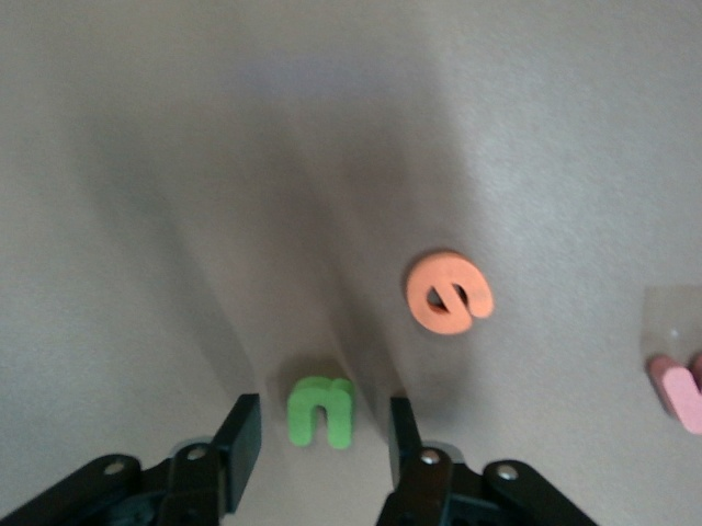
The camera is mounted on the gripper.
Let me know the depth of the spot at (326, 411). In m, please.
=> Approximately 0.156 m.
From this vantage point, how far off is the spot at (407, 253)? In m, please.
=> Approximately 0.141 m.
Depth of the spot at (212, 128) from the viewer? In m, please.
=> Approximately 0.138 m.
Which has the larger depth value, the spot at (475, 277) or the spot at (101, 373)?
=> The spot at (101, 373).
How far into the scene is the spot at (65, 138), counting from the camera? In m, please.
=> Approximately 0.144 m.
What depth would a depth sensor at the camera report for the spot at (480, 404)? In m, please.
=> Approximately 0.150 m.
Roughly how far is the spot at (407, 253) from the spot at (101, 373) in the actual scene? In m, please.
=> Approximately 0.126 m.
